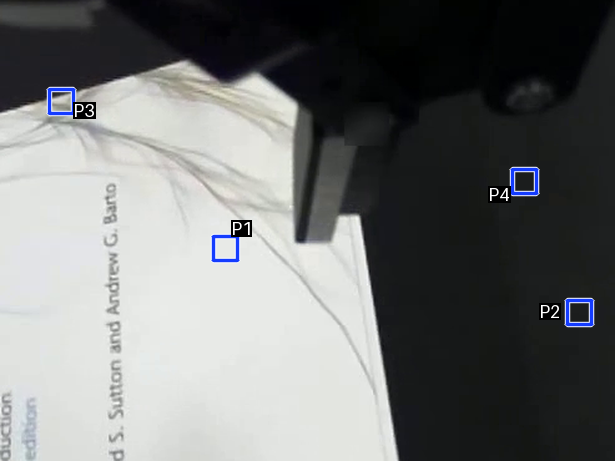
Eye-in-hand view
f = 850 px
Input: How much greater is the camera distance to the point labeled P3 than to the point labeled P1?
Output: roughly 4.2 cm
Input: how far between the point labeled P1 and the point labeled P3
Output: roughly 9.0 cm
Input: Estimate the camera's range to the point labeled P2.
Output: roughly 26.3 cm
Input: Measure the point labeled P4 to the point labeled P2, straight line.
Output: roughly 4.8 cm
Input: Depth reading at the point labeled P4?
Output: roughly 28.6 cm
